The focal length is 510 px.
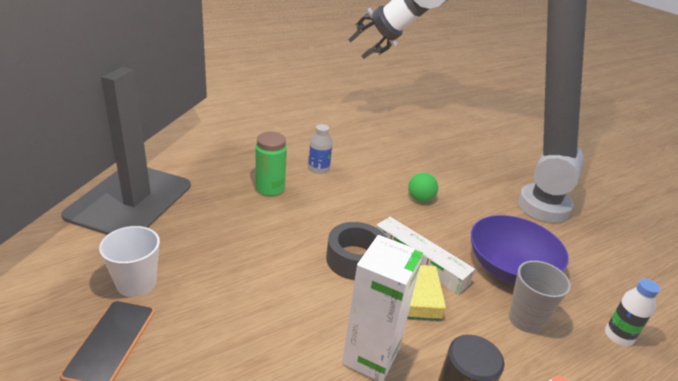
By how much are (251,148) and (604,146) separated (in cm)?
99.9

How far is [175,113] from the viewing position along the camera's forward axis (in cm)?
113.0

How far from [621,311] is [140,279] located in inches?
30.89

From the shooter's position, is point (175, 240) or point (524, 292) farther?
point (175, 240)

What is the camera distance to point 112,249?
846 mm

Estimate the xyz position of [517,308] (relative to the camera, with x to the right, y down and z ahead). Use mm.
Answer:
(296, 197, 854)

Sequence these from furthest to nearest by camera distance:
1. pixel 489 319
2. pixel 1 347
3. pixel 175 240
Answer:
pixel 175 240 → pixel 489 319 → pixel 1 347

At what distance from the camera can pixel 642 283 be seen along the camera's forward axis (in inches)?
32.21

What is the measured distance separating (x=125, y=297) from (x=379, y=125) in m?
0.84

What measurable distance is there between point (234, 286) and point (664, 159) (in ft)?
4.10

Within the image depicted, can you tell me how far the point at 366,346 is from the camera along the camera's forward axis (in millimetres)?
734

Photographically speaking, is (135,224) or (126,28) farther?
(135,224)

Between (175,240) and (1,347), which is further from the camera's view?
(175,240)

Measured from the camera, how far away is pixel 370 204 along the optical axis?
112.8 cm

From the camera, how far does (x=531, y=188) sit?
1181 mm

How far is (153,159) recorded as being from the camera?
119.1 cm

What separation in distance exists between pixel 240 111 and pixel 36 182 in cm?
69.5

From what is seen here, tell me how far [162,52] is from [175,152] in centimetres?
27.5

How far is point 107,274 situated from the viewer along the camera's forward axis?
883 mm

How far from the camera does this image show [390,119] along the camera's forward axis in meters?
1.48

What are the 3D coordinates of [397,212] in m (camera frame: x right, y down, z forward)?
(0.127, 0.048, 1.112)

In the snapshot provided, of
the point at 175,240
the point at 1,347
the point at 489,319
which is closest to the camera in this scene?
the point at 1,347

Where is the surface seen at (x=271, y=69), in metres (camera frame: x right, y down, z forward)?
(-0.225, -0.400, 1.705)
